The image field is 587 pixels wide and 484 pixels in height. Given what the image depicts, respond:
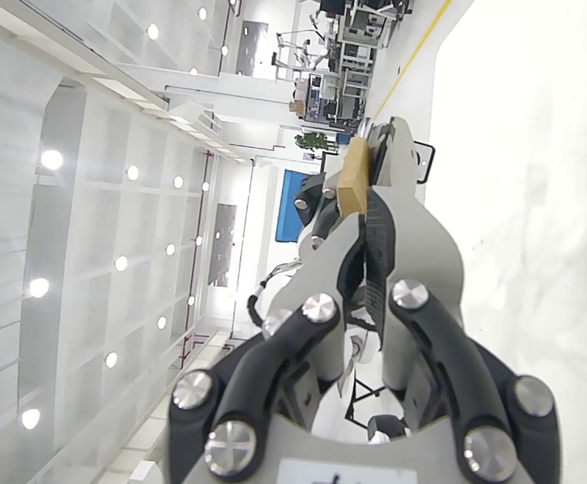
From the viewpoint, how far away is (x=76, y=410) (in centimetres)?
472.3

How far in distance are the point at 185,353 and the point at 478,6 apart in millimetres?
7212

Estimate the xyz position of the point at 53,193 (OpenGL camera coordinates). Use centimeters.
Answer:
(-256.1, 53.4, -399.0)

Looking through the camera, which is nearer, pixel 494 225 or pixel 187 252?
pixel 494 225

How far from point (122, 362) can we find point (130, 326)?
0.541 meters

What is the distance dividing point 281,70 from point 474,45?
22.199ft

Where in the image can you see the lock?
(353, 178)

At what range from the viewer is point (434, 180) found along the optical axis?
55.1 cm

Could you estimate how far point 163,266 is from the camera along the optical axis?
6.384 metres

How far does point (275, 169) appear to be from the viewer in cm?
673.0

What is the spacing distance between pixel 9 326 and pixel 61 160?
1749mm

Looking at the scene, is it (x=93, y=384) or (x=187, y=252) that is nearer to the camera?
(x=93, y=384)

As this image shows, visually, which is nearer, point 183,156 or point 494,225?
point 494,225

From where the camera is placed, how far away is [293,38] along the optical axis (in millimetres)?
6244

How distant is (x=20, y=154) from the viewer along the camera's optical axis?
3.448m

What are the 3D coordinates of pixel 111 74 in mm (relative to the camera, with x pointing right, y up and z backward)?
(-1944, 1807, -3801)

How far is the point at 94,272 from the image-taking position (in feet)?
15.633

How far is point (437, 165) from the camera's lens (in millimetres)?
538
